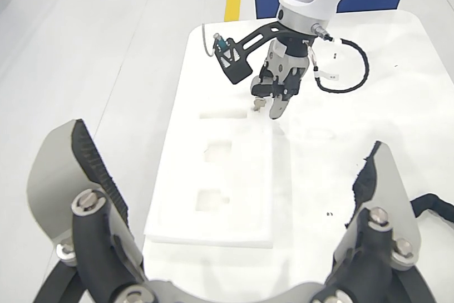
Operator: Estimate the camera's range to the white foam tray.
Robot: 45.6 cm or so.
